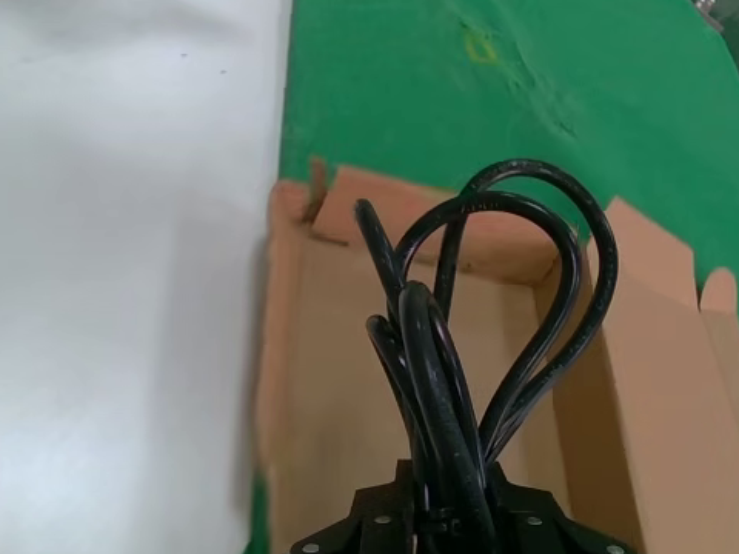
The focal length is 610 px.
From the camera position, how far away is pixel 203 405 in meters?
0.311

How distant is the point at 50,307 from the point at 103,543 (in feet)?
0.379

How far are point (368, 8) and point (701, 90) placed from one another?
0.435 m

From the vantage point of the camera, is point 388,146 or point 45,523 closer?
point 45,523

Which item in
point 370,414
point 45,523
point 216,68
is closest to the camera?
point 45,523

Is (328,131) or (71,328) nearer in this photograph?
(71,328)

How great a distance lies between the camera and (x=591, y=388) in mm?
365

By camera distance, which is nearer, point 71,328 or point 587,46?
point 71,328

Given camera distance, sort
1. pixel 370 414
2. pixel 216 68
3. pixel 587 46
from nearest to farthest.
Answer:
1. pixel 370 414
2. pixel 216 68
3. pixel 587 46

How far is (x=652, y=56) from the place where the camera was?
677 mm

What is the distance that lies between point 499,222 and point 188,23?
0.261m

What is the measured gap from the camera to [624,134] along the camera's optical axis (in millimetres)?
576

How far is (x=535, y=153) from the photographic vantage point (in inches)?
19.73

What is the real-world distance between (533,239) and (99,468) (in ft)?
0.917

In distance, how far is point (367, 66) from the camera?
476mm

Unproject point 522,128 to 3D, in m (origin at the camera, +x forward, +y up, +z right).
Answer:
(0.512, 0.129, 0.133)

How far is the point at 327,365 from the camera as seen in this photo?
1.119ft

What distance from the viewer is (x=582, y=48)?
620 millimetres

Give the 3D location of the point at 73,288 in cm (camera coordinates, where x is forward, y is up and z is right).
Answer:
(31.5, -0.6, -15.0)

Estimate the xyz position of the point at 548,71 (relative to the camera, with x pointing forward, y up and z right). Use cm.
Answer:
(57.2, 20.0, 17.5)

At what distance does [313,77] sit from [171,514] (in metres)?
0.309

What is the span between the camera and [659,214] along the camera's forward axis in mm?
538

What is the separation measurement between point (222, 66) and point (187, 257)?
156mm
